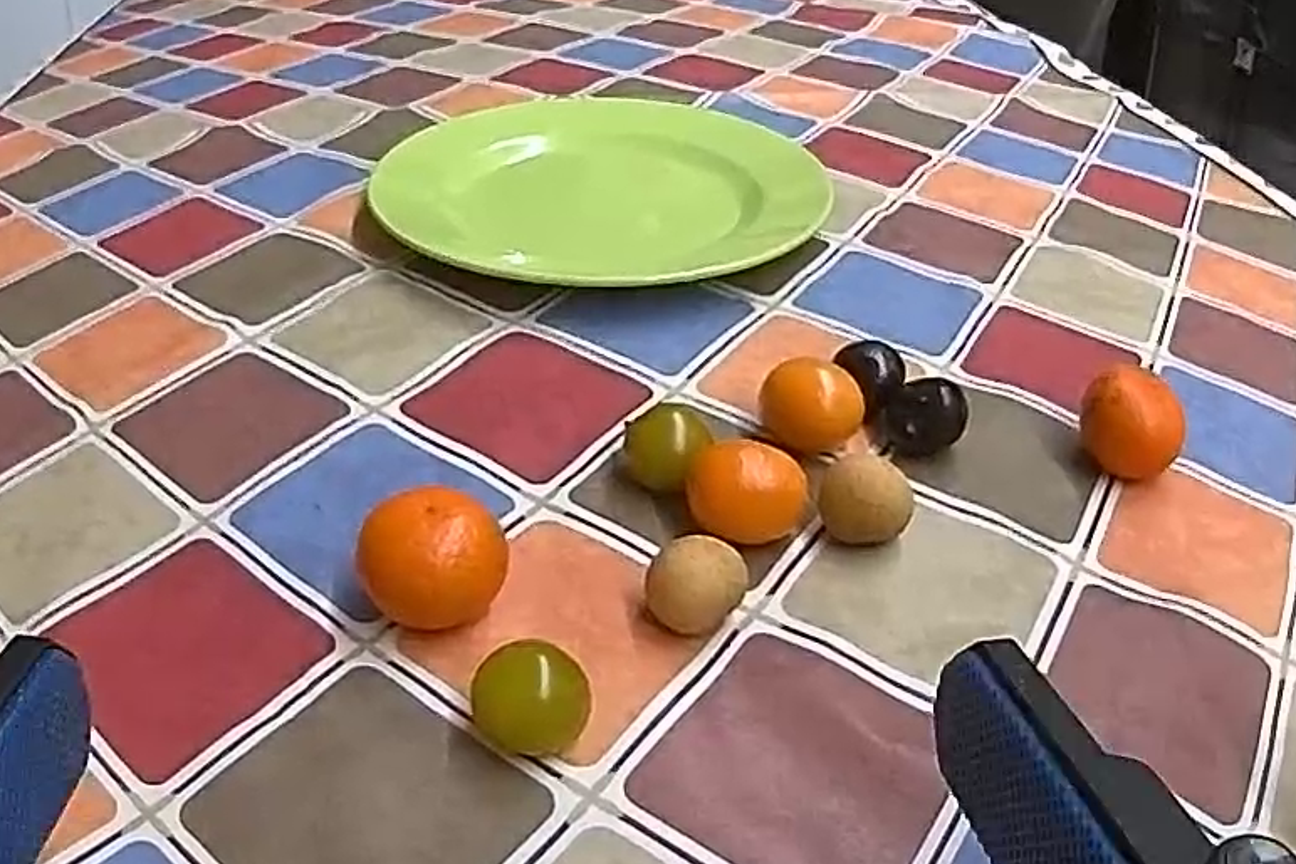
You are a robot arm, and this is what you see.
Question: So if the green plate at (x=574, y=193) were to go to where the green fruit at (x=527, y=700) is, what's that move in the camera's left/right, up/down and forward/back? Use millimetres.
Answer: left: 27mm, down: 159mm and back: 275mm

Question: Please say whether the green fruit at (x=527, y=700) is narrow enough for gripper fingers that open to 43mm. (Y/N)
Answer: Y

